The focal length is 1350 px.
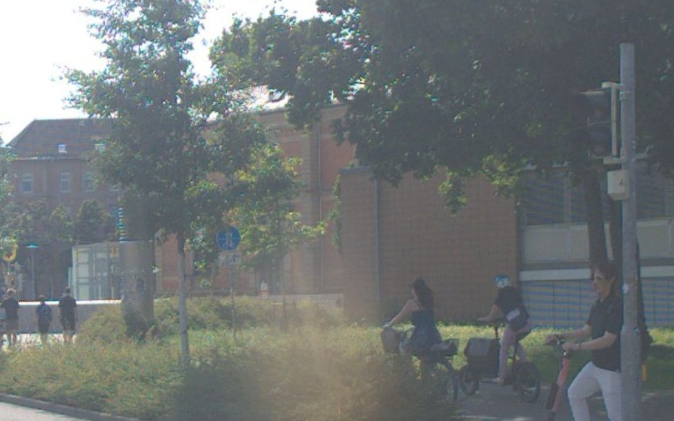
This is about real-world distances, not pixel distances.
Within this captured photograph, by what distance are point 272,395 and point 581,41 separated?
7.97 meters

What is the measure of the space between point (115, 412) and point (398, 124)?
788cm

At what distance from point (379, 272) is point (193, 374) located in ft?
80.6

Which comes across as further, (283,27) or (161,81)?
(283,27)

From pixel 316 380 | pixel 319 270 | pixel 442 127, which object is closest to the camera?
pixel 316 380

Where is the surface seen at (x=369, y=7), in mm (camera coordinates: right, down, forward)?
(402, -2544, 18139)

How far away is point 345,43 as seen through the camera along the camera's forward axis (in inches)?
967

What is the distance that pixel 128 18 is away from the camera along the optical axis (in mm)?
18759

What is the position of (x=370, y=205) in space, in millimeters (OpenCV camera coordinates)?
(995, -141, 41556)

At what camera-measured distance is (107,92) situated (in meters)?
17.5

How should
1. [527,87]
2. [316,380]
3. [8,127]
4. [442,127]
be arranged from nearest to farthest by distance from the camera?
1. [316,380]
2. [527,87]
3. [442,127]
4. [8,127]

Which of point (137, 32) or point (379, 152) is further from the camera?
point (379, 152)

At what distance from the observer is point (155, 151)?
1786 cm

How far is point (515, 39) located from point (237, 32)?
9.27 meters

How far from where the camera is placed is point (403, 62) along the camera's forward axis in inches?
858

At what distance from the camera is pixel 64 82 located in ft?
62.3

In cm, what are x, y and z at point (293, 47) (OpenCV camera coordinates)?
(-78, -272, 2404)

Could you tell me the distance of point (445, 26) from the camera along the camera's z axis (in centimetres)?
1730

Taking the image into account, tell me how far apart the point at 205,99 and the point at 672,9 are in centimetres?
629

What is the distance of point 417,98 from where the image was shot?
72.6 feet

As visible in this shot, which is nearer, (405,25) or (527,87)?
(405,25)

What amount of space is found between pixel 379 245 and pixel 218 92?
23088 millimetres

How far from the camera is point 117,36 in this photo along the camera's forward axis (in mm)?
18796
